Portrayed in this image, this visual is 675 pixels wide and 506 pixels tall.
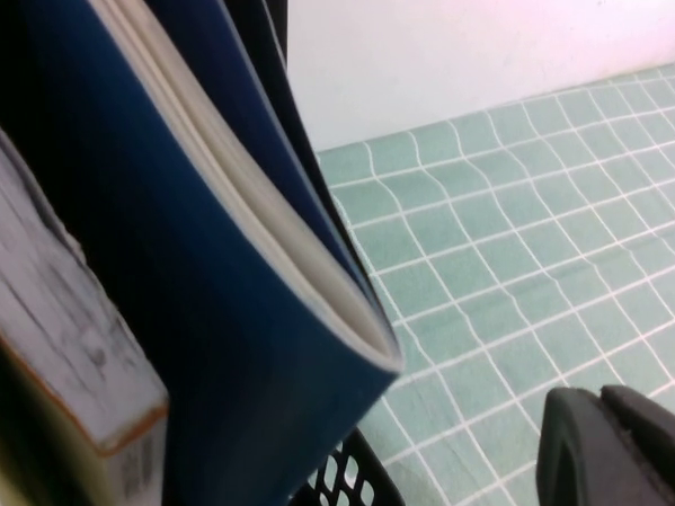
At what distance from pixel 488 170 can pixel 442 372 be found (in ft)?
0.72

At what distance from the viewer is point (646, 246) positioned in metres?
0.64

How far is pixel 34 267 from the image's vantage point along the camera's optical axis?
116mm

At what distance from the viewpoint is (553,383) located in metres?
0.51

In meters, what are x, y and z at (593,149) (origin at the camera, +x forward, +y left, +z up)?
(0.695, -0.256, 0.104)

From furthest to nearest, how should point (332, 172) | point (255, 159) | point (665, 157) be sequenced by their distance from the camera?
point (665, 157), point (332, 172), point (255, 159)

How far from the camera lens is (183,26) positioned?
0.12 meters

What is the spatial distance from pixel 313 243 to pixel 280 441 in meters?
0.06

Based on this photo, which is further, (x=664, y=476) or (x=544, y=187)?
(x=544, y=187)

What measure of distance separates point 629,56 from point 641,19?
0.205 ft

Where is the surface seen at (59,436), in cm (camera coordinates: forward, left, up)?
(12.2, 5.0, -3.3)

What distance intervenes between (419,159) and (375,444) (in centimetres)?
26.5

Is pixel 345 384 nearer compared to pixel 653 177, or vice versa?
pixel 345 384

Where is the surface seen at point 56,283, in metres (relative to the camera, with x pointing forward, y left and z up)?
(0.115, 0.047, -0.005)

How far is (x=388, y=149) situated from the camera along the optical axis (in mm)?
590

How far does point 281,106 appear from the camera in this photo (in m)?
0.12

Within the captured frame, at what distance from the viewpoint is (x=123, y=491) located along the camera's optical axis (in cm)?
13.5

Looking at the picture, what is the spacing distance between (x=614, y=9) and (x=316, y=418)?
0.66 meters

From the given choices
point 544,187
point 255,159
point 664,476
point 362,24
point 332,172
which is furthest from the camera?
point 544,187

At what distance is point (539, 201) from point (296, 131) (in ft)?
1.76

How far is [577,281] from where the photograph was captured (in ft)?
1.90

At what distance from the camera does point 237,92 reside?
0.12 metres

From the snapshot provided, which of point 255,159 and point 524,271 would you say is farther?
point 524,271
